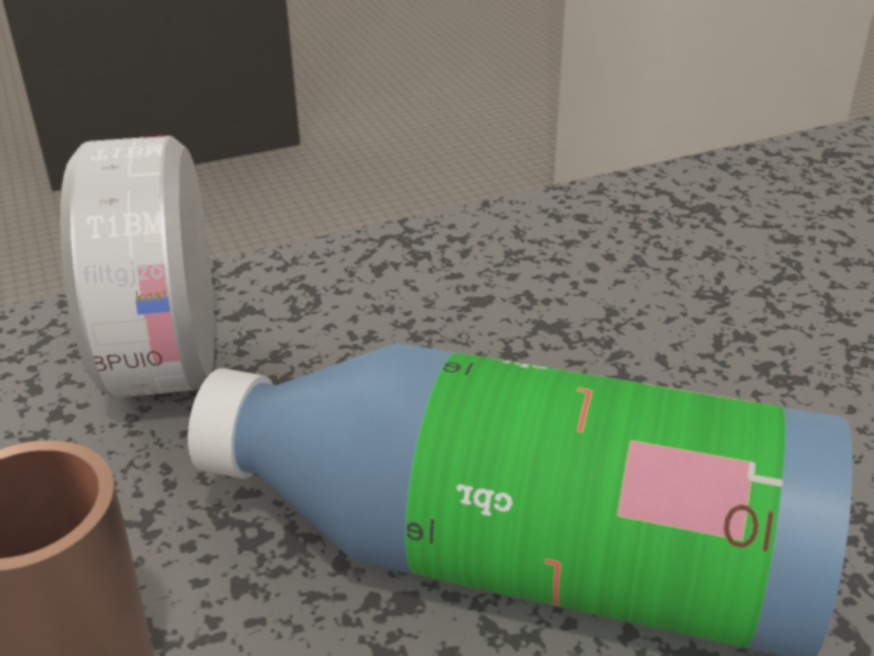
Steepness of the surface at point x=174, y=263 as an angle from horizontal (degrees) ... 69
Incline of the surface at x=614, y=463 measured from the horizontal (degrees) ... 33
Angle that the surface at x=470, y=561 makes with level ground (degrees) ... 87
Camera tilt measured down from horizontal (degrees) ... 36
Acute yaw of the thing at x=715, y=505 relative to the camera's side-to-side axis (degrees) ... 16
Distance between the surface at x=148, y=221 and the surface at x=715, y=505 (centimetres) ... 18.0
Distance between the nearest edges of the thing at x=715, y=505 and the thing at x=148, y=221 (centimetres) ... 2.1
